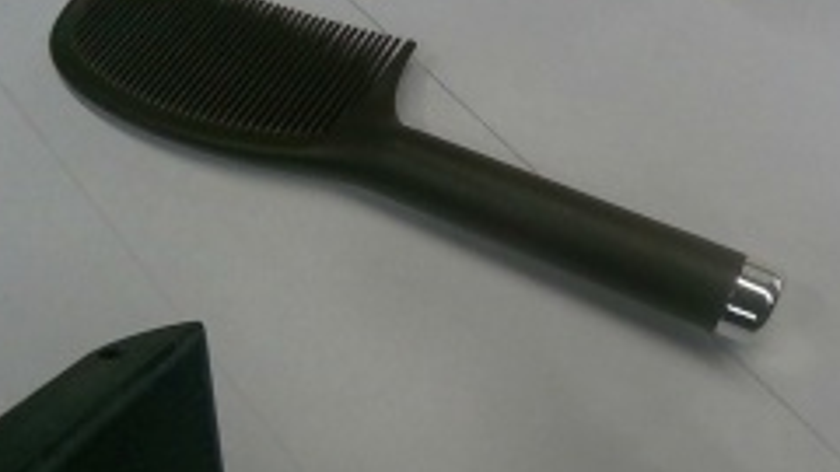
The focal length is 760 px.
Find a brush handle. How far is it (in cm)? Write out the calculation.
Position in the image: (649, 260)
Endpoints: (363, 148), (769, 310)
Size in the image = √((769 − 363)² + (310 − 148)²) = 437 px
True size ≈ 10.4 cm
Distance = focal length × true size / size in the image = 760 × 10.4 / 437 = 18.1 cm
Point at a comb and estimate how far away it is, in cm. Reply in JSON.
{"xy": [236, 75], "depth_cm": 20.6}
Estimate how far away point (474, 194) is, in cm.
18.2
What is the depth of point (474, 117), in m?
0.206
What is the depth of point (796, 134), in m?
0.199
